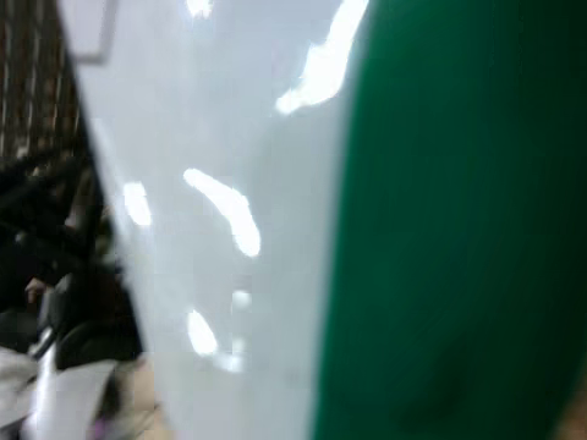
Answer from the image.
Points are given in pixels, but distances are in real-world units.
Distance, the spot at <26, 95> to the spot at <42, 29>? Approximately 6.7 centimeters.
I'd like to know which is nearer the camera: the spot at <29, 318> or the spot at <11, 113>. The spot at <29, 318>.
Quick check: how far is the spot at <29, 318> from the spot at <40, 348>? Approximately 2.9 centimeters.
I'd like the distance from the camera to the spot at <130, 326>. Approximately 36.1 centimeters.
What is the distance between the camera and the spot at <26, 95>? Approximately 40.8 centimeters.
the depth at the spot at <36, 75>? Approximately 40.4 centimeters.
Let me know the depth of the spot at <42, 29>. Approximately 38.9 centimeters.
